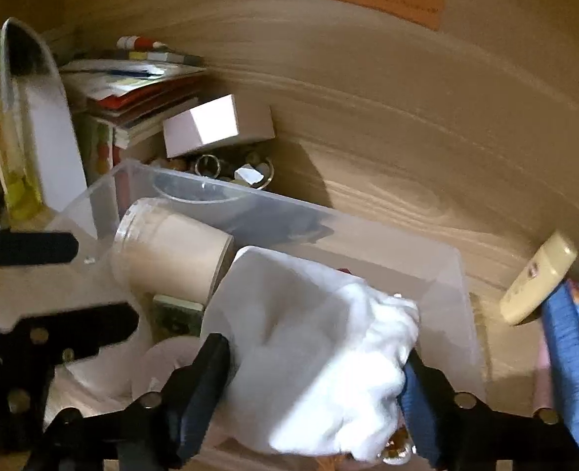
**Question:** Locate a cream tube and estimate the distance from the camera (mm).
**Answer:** 538,278, 199mm

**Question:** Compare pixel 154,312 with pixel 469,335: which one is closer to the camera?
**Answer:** Pixel 469,335

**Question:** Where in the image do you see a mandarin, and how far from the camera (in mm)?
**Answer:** Not in the image

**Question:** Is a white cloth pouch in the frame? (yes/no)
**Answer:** Yes

